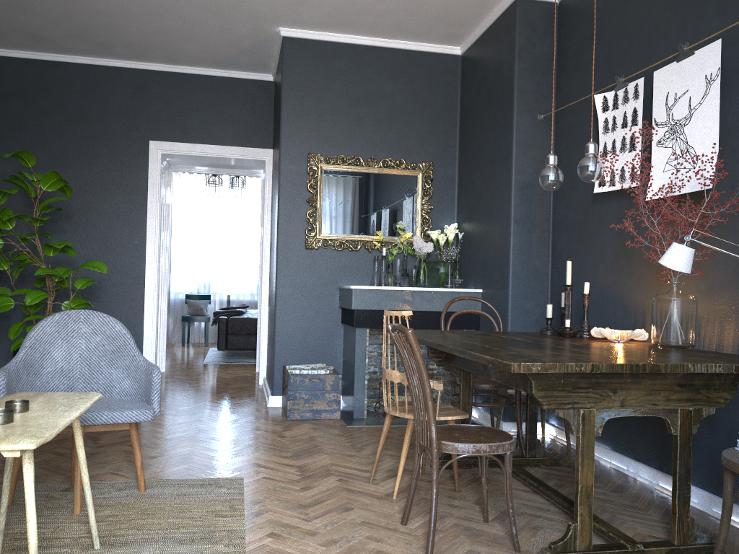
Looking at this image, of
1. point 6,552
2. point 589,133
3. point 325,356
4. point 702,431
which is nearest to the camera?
point 6,552

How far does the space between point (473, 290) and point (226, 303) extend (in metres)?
6.61

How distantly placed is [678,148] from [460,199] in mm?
2442

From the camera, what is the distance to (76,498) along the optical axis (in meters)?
2.59

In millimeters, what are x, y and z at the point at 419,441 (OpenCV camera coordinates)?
(191, 585, 2431)

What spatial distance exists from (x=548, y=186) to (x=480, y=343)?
82 centimetres

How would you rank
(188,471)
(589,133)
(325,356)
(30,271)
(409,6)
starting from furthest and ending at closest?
(30,271), (325,356), (409,6), (589,133), (188,471)

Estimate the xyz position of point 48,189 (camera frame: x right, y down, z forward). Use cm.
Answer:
(-239, -73, 477)

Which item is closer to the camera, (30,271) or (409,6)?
(409,6)

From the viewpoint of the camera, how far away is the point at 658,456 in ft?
10.5

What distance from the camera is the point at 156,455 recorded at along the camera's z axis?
351cm

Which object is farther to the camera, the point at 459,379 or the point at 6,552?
the point at 459,379

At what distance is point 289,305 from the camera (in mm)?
5114

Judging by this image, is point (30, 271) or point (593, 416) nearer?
point (593, 416)

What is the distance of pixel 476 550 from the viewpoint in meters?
2.34

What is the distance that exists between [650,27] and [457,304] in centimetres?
220

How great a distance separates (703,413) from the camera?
2339mm

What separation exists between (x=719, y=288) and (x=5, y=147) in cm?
576

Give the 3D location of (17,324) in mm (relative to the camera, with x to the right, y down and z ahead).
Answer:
(-2676, 282, 4868)

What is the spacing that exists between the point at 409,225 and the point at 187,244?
20.0ft

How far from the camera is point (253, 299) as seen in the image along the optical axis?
34.8 feet

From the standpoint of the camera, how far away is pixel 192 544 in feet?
7.55

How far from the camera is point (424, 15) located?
4.77 metres
